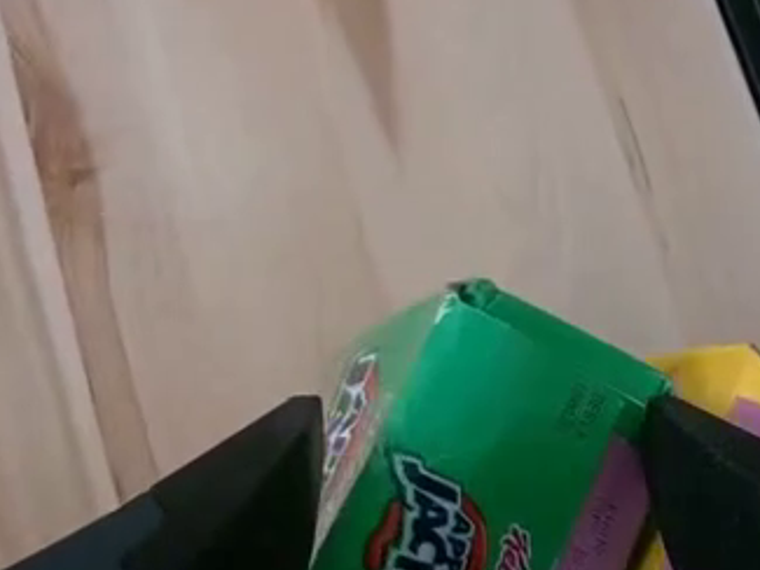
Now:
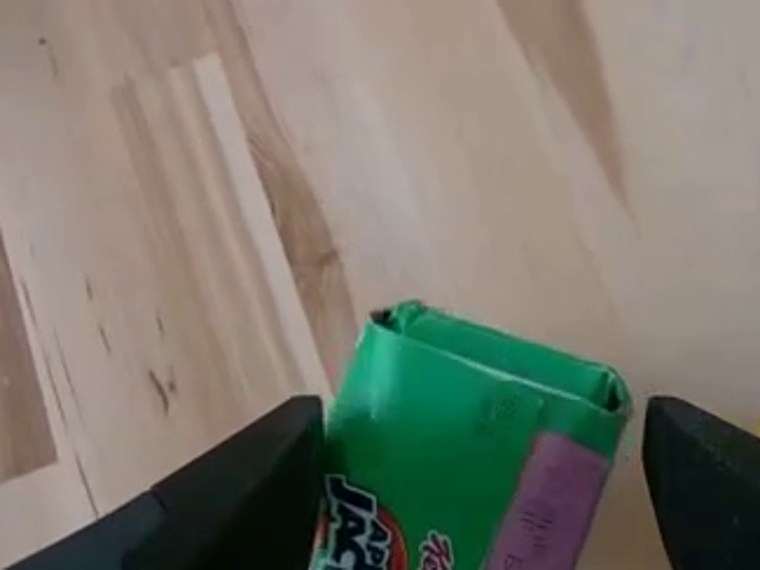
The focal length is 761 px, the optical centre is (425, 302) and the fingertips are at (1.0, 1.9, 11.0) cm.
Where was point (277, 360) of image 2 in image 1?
[15, 279]
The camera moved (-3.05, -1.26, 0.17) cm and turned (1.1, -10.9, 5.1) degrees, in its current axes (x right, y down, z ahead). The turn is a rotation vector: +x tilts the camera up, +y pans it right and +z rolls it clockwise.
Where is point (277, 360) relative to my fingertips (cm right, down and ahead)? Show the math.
In image 1: (15, 279)
Lens distortion: small
Without the rotation = (15, 279) rotated by (-1.1, 10.9, -5.1) degrees = (186, 322)
Shift in x = 186 - 277 = -91 px
Pixels from centre = 186 - 425 = -239 px
Depth = (focal length * move right - pixels from centre * move ahead) / shift = (761 * (-3.05) - (-239) * 0.17) / (-91) = (-2321.05 - (-40.63)) / (-91) = -2280.42 / (-91) = 25.1 cm
Right of the camera = (x - centre x) * depth / focal length = (277 - 425) * 25.1 / 761 = -4.9 cm
Down from the camera = (y - centre y) * depth / focal length = (360 - 302) * 25.1 / 761 = 1.9 cm
Offset = (right, down, depth) - fingertips = (-4.9, 1.9, 25.1) - (1.0, 1.9, 11.0) = (-5.9, 0.0, 14.1) cm
Between the fingers? no
